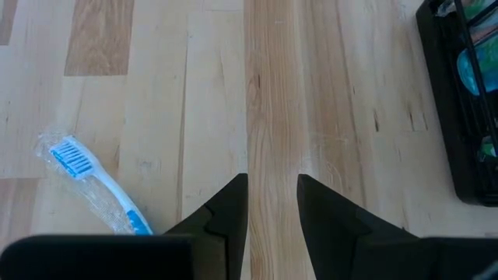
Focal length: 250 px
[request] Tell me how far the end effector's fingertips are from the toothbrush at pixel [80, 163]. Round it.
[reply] The toothbrush at pixel [80, 163] is located 12 cm from the end effector's fingertips.
